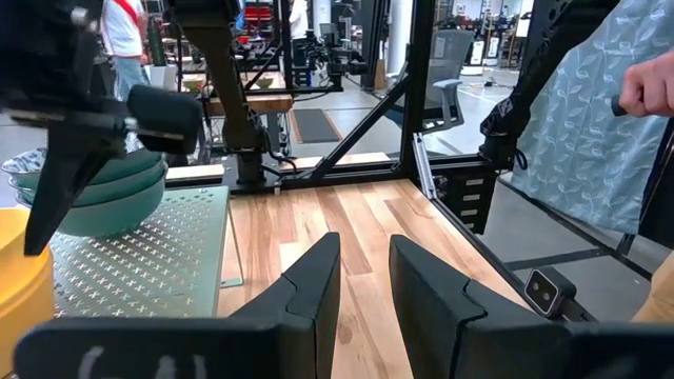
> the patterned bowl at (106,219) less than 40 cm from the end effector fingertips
Yes.
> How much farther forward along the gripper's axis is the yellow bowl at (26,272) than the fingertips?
In the pointing direction, the distance still to close between the jaws and the yellow bowl at (26,272) is 3.1 in.
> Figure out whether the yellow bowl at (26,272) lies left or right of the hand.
In the photo, the yellow bowl at (26,272) is found to the left of the gripper.
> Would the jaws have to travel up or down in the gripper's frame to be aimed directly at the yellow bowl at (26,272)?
For pointing at the yellow bowl at (26,272), the required vertical shift in the gripper's own frame is down.
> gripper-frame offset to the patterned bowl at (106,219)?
The fingertips will meet the patterned bowl at (106,219) after a gripper-frame move of 8.6 in left, 2.7 in down and 7.0 in forward.
